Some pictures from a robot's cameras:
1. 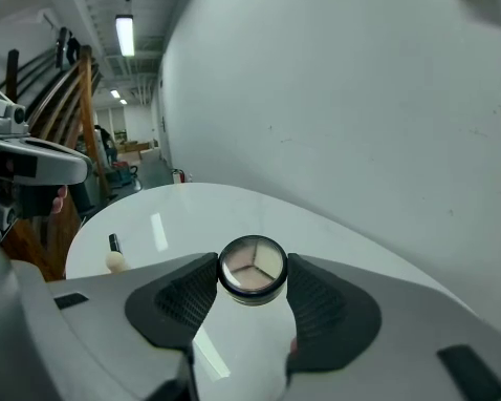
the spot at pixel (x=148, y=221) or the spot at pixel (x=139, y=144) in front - the spot at pixel (x=148, y=221)
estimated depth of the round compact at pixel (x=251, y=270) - 4.1 inches
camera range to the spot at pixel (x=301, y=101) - 14.8 inches
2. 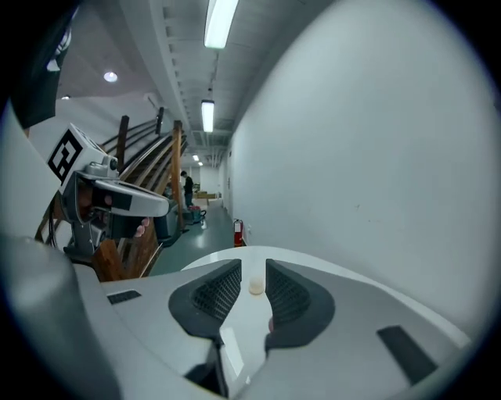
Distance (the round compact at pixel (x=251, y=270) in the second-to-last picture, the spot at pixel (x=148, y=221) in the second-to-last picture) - 16.4 inches
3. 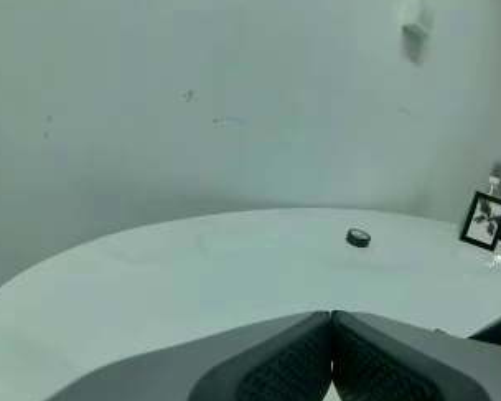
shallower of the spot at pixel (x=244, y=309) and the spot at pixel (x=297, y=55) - the spot at pixel (x=244, y=309)
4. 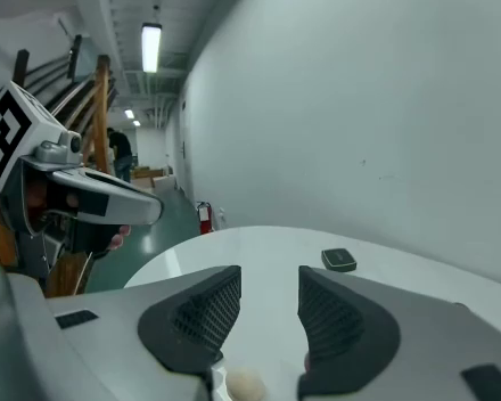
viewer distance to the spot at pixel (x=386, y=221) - 16.1 inches
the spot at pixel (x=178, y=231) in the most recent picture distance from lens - 88.4 inches
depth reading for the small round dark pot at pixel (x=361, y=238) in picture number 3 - 18.3 inches
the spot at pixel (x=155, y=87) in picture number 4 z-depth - 124.2 inches
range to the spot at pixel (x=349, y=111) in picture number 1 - 11.3 inches
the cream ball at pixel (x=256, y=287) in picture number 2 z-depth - 10.9 inches
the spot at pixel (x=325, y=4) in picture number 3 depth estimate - 18.1 inches
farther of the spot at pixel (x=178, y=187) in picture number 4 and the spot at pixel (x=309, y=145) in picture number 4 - the spot at pixel (x=178, y=187) in picture number 4
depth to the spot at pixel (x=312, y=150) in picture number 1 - 16.0 inches
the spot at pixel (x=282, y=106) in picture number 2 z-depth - 30.9 inches
